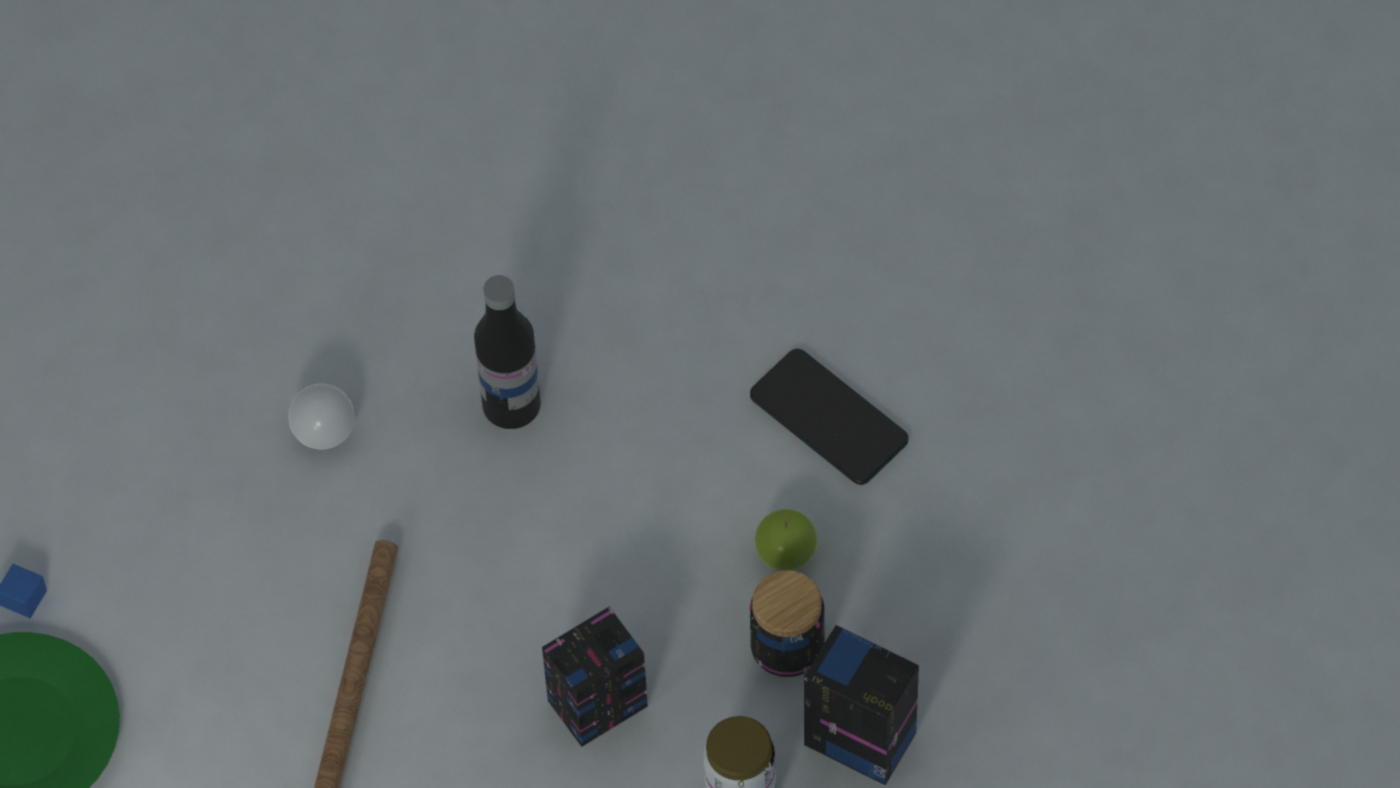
Give the depth of the box seen at (595, 676) relative to the camera. Reply in plain English.

I'd estimate 4.75 meters.

what is distance of the phone seen at (829, 416) to the camera
Reply in plain English.

Approximately 5.01 meters.

So how far away from us is the surface at (965, 90) in this picture? Reply in plain English.

About 5.21 meters from the camera.

Depth to the ball seen at (321, 416), please. Reply in plain English.

Roughly 4.96 meters.

How far into the scene is the surface at (822, 434), counting from the camera? Reply in plain English.

That's 5.00 meters.

quick q: the surface at (55, 738) under 2.1 meters from the cam?

no

Estimate the distance from the camera to the surface at (1087, 32). Reply in plain English.

Its depth is about 5.24 meters.

What distance is the surface at (759, 596) from the camera at? Reply in plain English.

Roughly 4.81 meters.

